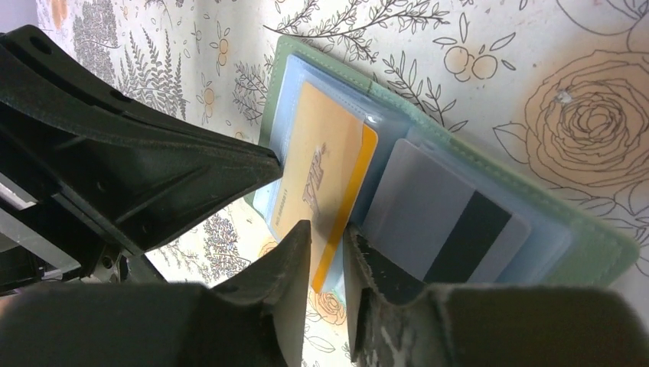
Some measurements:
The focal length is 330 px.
- From the camera's view, which side of the grey card at (428,206) faces away from the orange card at (321,168), left or right, so a sideways reach there won't hit the orange card at (321,168)?
= right
- In a pixel editor, which arrow, right or left, would you hold to drag a marker placed on the grey card at (428,206) over to the orange card at (321,168)?
= left
